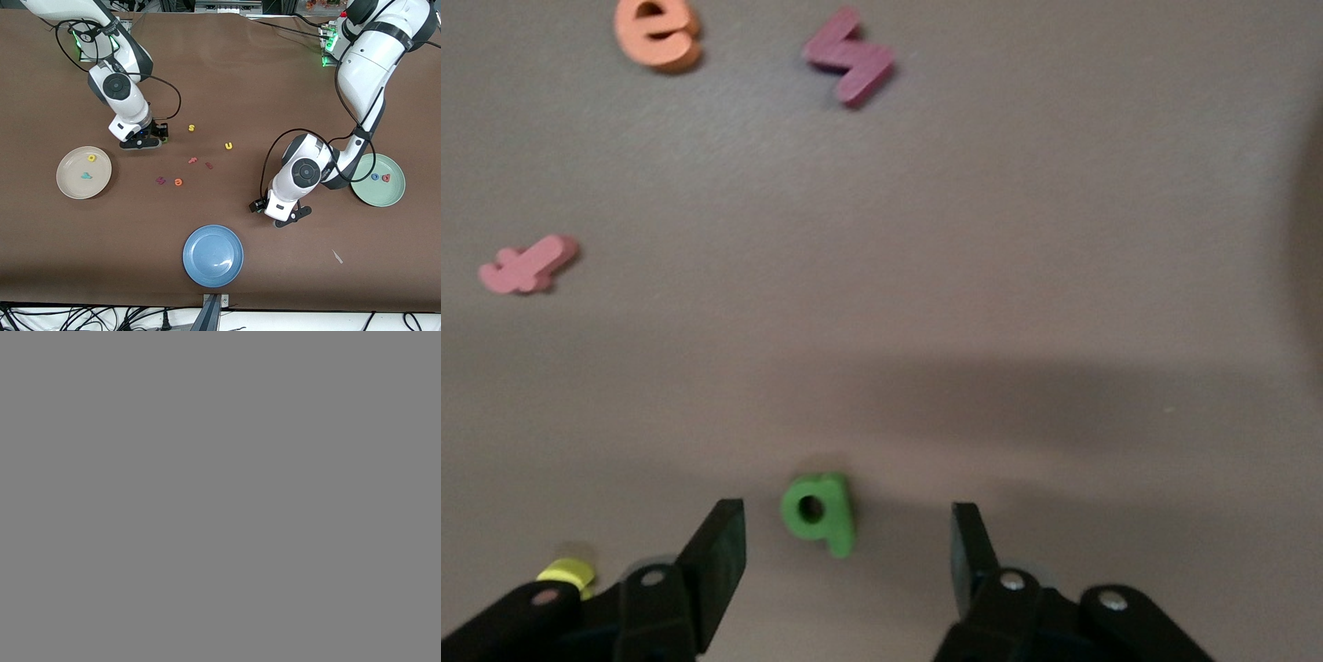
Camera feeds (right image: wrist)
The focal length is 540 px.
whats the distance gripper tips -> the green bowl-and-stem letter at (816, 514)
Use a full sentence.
The Euclidean distance from the gripper fingertips to the green bowl-and-stem letter at (816, 514) is 50 millimeters.

